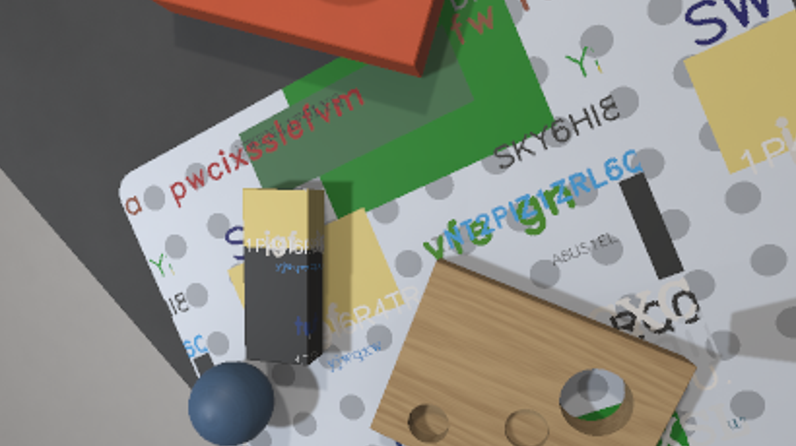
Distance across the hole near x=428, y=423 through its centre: 2.1 cm
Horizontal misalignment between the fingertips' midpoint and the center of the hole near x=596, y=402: 4.8 cm
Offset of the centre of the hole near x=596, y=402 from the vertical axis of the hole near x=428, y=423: 8.1 cm
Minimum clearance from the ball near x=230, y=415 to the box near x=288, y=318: 0.4 cm
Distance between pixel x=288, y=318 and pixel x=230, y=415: 5.6 cm
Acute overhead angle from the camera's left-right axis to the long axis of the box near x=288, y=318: 89 deg
